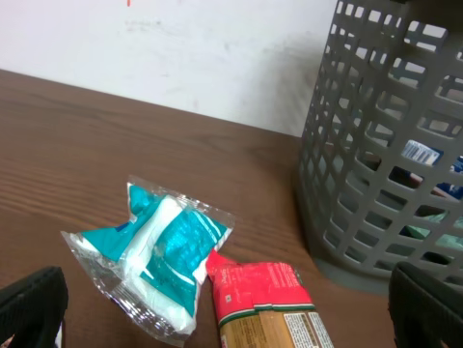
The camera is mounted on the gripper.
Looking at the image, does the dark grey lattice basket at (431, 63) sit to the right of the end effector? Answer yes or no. yes
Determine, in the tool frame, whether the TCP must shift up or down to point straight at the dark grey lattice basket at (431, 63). up
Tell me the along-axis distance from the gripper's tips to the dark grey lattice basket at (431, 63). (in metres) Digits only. 0.129
